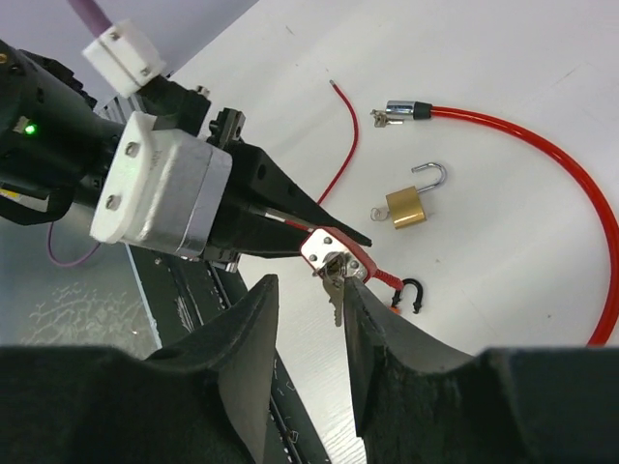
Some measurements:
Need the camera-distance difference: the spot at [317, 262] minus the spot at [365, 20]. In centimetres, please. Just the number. -44.4
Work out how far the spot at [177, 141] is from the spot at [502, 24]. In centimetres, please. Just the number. 57.1
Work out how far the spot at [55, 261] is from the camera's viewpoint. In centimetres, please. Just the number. 72.8
